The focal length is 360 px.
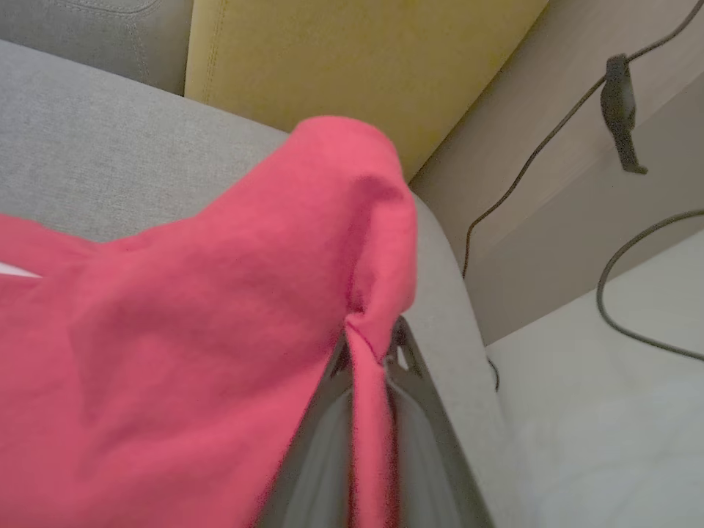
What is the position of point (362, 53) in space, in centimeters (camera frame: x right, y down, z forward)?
(1.1, -21.2, 38.1)

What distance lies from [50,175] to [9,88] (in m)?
0.07

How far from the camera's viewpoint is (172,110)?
0.27 meters

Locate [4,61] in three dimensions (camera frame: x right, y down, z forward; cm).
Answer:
(-21.0, -12.2, 22.7)

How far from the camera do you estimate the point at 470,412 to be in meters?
0.26

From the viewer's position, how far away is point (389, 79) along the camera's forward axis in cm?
40.9

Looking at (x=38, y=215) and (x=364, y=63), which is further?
(x=364, y=63)

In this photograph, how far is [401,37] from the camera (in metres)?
0.37

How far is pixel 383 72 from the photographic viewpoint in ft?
1.32

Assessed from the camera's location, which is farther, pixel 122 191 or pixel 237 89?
pixel 237 89

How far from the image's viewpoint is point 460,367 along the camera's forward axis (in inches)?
10.91

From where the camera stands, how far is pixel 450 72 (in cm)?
41.2

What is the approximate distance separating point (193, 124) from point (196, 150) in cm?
3.1

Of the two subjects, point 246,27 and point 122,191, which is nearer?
point 122,191

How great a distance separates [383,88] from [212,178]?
253mm

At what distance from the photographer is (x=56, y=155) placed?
0.20 meters

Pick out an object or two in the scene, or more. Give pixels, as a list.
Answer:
- beige wall [694, 88]

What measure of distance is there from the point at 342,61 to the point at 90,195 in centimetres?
28.4
